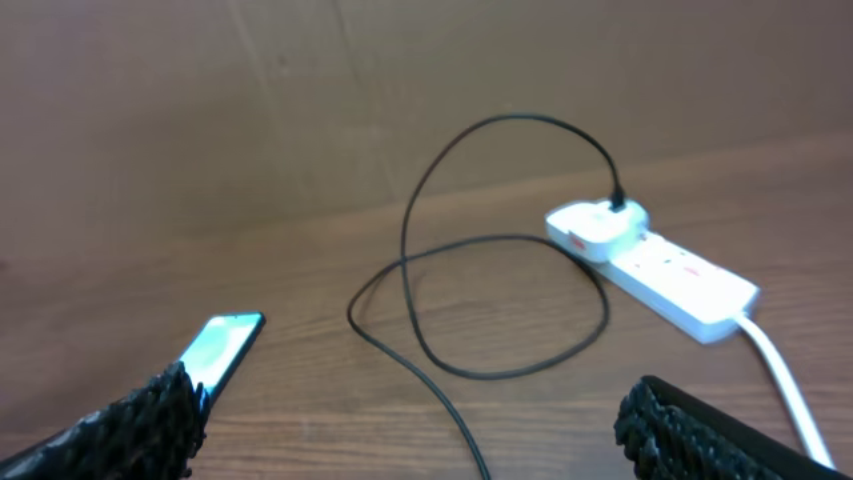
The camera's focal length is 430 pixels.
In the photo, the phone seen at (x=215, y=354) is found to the left of the gripper.
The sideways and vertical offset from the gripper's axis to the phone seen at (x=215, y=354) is 220 mm to the left and 227 mm down.
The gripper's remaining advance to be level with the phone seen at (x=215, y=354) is 288 mm.
